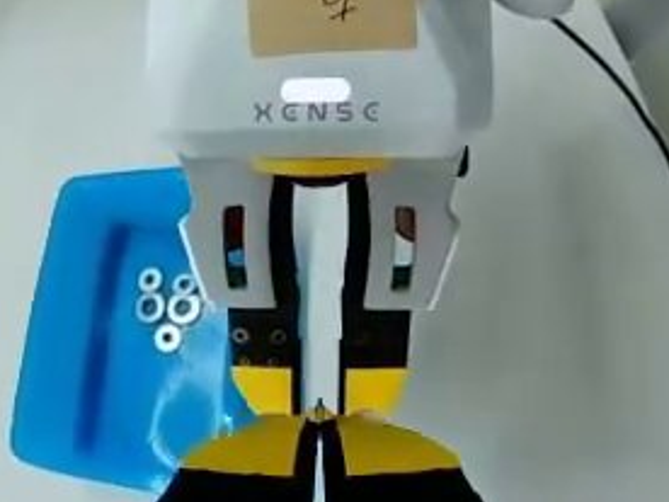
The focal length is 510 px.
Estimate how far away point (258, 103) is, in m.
0.08
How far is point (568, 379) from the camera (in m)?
0.23
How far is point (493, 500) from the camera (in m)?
0.21
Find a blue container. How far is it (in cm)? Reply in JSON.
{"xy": [107, 408], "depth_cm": 25.6}
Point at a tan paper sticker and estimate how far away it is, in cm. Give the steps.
Location: (350, 1)
Opposite edges: (247, 9), (414, 0)
Apparent span = sqrt((414 - 247)^2 + (9 - 0)^2) = 167 px
Physical span: about 2.5 cm
Distance from the camera = focal length * physical span / apparent span = 510 * 2.5 / 167 = 7.6 cm
